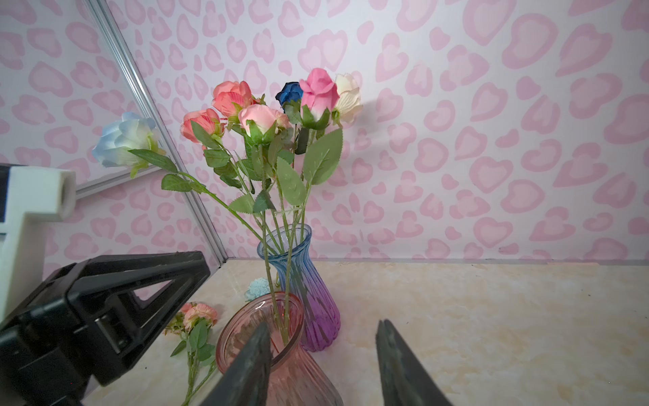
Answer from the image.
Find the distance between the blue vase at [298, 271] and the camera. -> 39.7 cm
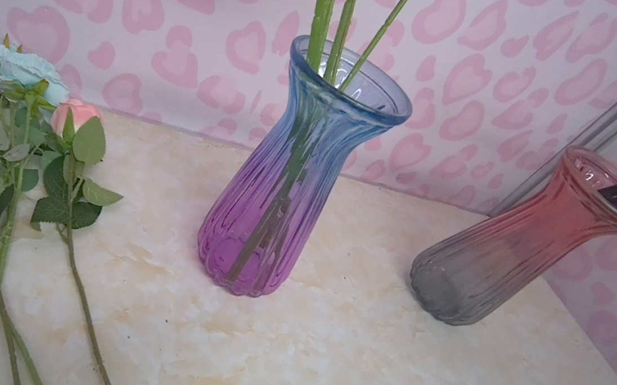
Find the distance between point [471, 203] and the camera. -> 89.2 cm
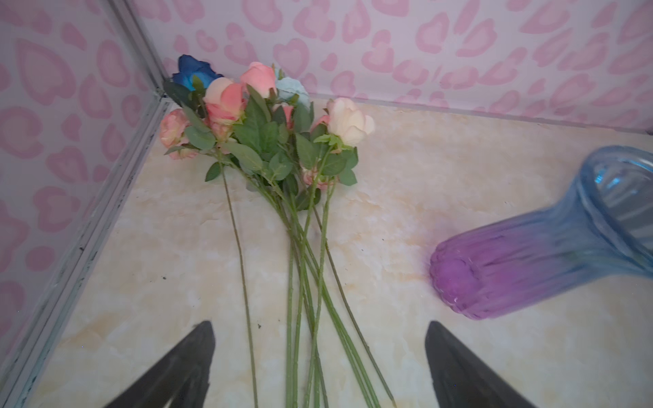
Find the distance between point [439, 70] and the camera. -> 47.6 cm
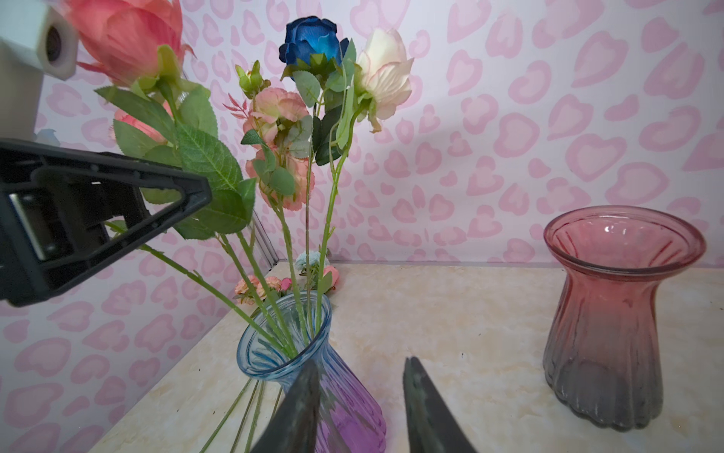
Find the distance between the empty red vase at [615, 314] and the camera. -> 22.5 cm
